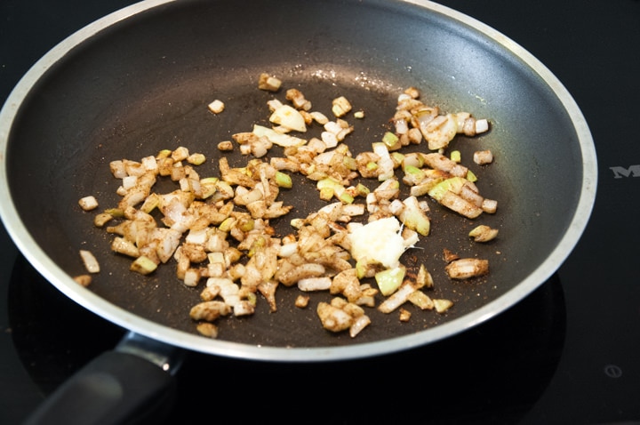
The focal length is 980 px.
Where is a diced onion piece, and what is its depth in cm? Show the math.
Pixel: (277, 137)
Opposite edges: (253, 129), (303, 144)
Span in pixels = √((303 - 253)² + (144 - 129)²) = 52 px
Real span ≈ 2.3 cm
Depth = focal length × real span / span in pixels = 980 × 2.3 / 52 = 43.3 cm
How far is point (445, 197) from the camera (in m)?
0.41
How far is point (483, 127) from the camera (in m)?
0.43
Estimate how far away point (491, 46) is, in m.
0.43
